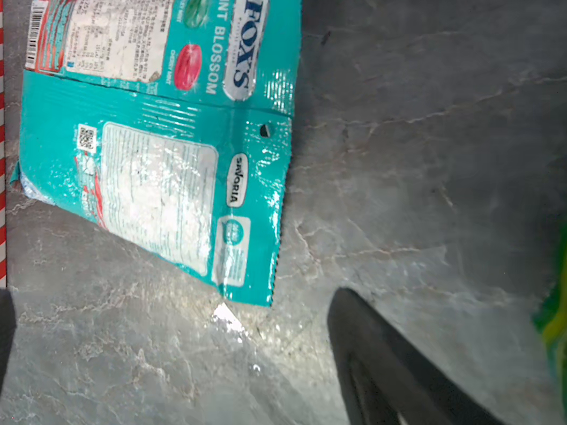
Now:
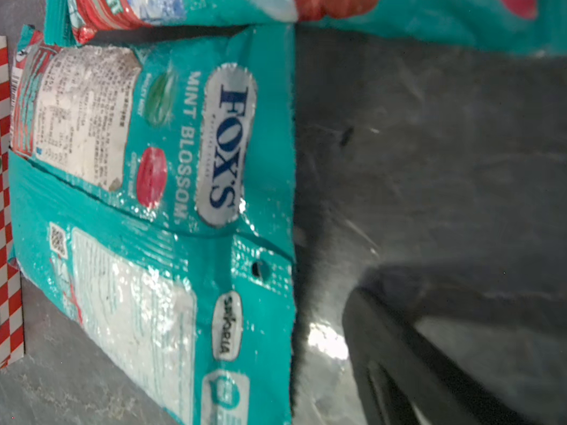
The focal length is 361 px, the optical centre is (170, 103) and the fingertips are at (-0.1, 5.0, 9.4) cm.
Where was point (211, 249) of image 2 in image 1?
[232, 117]
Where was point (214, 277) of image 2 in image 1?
[231, 140]
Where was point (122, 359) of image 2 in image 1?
[143, 229]
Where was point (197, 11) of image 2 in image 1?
out of view
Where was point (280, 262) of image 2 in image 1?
[283, 121]
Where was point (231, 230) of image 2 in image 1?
[246, 106]
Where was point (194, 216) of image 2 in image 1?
[221, 92]
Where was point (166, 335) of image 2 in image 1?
[192, 189]
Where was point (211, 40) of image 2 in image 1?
out of view
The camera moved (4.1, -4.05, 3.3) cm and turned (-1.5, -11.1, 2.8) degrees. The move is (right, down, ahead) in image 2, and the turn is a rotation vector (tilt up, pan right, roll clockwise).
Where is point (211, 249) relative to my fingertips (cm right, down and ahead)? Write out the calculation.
Match in image 1: (232, 117)
Lens distortion: small
With the camera's turn undone = (232, 117) rotated by (1.5, 11.1, -2.8) degrees = (308, 103)
Disparity in y = 103 - 249 = -146 px
Pixels from centre = 103 - 103 = 0 px
Depth = (focal length * move down - pixels from centre * move ahead) / disparity = (361 * (-4.05) - 0 * 3.3) / (-146) = (-1462.05 - 0) / (-146) = -1462.05 / (-146) = 10.0 cm
Right of the camera ~ 1.2 cm
Down from the camera ~ 3.8 cm
Offset = (right, down, depth) - fingertips = (1.2, 3.8, 10.0) - (-0.1, 5.0, 9.4) = (1.3, -1.2, 0.6) cm
Would the fingertips close on that exact spot? maybe
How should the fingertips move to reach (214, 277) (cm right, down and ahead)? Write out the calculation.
Match in image 1: (231, 140)
Lens distortion: small
With the camera's turn undone = (231, 140) rotated by (1.5, 11.1, -2.8) degrees = (308, 127)
Disparity in y = 127 - 277 = -150 px
Pixels from centre = 127 - 103 = 24 px
Depth = (focal length * move down - pixels from centre * move ahead) / disparity = (361 * (-4.05) - 24 * 3.3) / (-150) = (-1462.05 - 79.2) / (-150) = -1541.25 / (-150) = 10.3 cm
Right of the camera ~ 1.3 cm
Down from the camera ~ 4.7 cm
Offset = (right, down, depth) - fingertips = (1.3, 4.7, 10.3) - (-0.1, 5.0, 9.4) = (1.4, -0.3, 0.9) cm
Would the fingertips close on that exact spot? maybe
